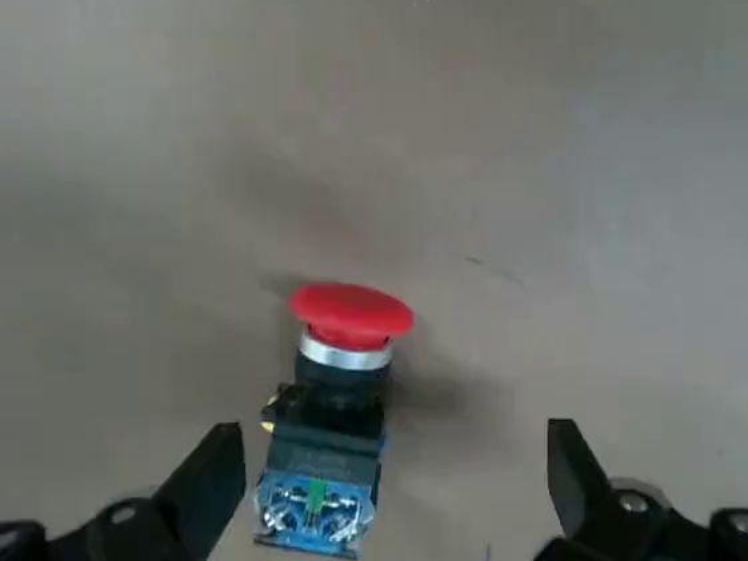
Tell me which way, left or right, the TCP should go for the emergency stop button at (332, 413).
left
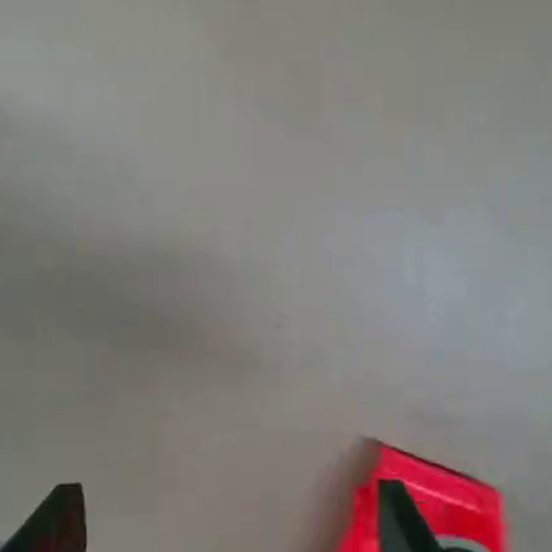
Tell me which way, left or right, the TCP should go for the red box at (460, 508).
right
